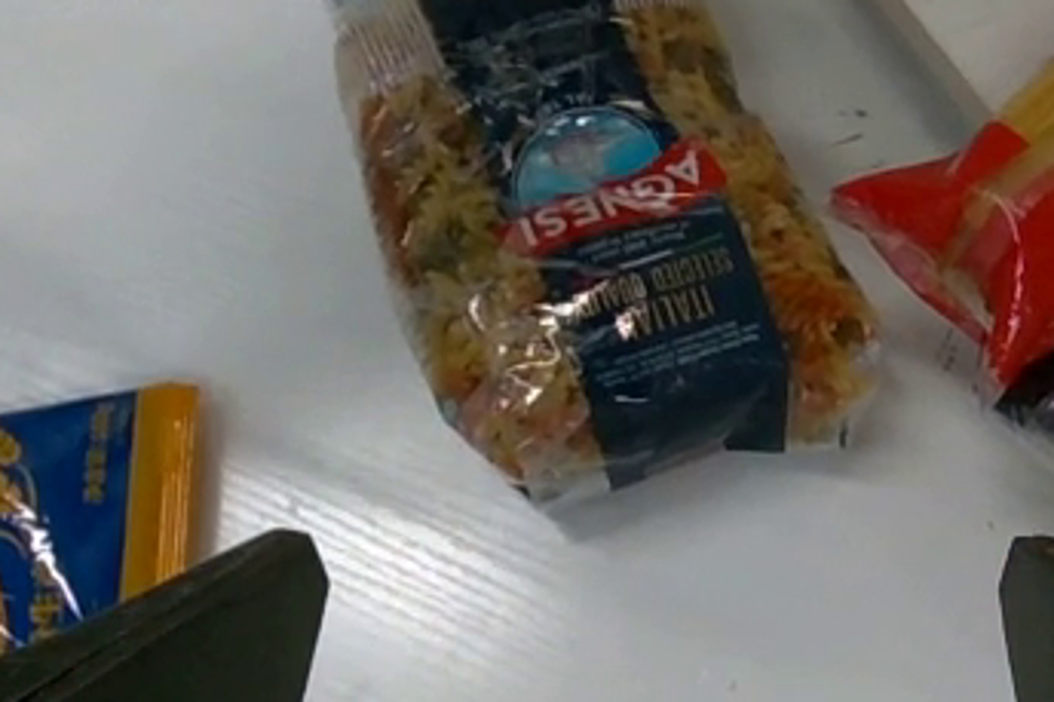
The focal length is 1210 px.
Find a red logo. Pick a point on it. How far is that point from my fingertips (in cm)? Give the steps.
Where the fingertips would meet: at (657, 560), depth ~ 14.9 cm
Red logo: at (687, 176), depth ~ 37.4 cm
Forward = object depth - fingertip depth = 37.4 - 14.9 = 22.5 cm
Right of the fingertips ~ 0.1 cm
Down from the fingertips ~ -9.0 cm
Total distance = sqrt(forward**2 + right**2 + down**2) = sqrt(22.5**2 + 0.1**2 + (-9.0)**2) = 24.2 cm
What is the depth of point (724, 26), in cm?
46.2
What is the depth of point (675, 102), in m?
0.395
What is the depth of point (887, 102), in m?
0.454
